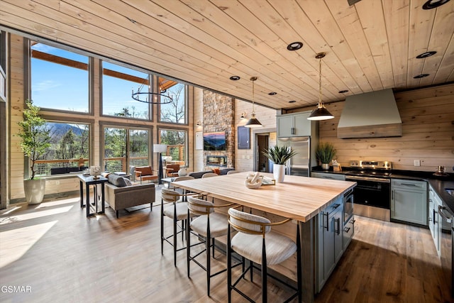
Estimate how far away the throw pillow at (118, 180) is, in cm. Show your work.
Endpoints: (107, 177), (126, 184)
Real span ≈ 41.8 cm
Apparent span = sqrt((126 - 107)^2 + (184 - 177)^2) = 20 px
Focal length ≈ 190 px
Distance = focal length * real span / apparent span = 190 * 41.8 / 20 = 397.1 cm
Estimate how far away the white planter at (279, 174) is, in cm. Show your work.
Endpoints: (279, 164), (279, 183)
Real span ≈ 25.1 cm
Apparent span = 183 - 164 = 19 px
Distance = focal length * real span / apparent span = 190 * 25.1 / 19 = 251.0 cm
